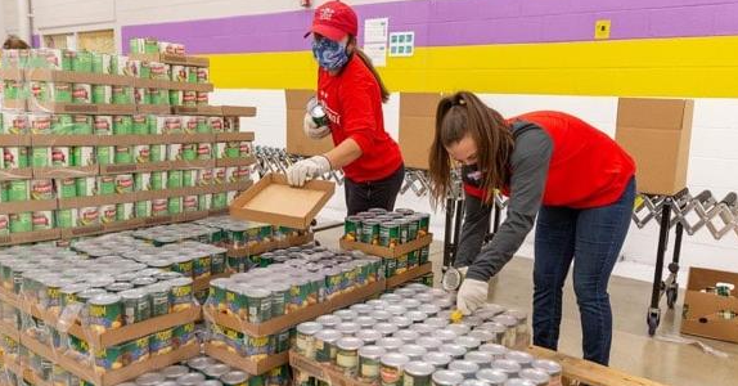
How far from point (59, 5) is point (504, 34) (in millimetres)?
7519

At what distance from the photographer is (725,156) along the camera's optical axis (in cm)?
434

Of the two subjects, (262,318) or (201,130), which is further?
(201,130)

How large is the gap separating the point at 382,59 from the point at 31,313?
14.8ft

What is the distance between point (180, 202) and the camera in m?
3.17

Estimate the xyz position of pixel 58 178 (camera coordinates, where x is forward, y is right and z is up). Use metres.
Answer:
(2.68, -1.37, 0.07)

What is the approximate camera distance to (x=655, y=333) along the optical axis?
139 inches

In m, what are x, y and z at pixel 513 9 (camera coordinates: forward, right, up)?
(5.05, 1.20, 1.52)

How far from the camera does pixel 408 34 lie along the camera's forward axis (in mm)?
5748

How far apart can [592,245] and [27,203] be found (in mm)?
2313

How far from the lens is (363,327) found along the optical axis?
1.90 m

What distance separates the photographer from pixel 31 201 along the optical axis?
2.59 meters

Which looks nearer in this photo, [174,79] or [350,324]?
[350,324]

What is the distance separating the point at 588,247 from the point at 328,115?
124 centimetres

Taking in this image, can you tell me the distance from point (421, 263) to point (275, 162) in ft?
13.6

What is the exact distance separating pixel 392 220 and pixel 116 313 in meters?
1.19

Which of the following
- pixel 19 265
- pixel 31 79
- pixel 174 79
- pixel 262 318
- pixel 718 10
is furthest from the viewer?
pixel 718 10

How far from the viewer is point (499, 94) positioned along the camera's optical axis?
5263mm

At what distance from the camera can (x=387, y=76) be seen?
595 cm

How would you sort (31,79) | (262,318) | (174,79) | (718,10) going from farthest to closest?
(718,10), (174,79), (31,79), (262,318)

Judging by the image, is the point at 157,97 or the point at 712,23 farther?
the point at 712,23

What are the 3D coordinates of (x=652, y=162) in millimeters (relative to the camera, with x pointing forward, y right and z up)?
(3516, 1649, 175)

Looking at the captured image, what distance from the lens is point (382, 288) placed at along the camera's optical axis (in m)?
2.40
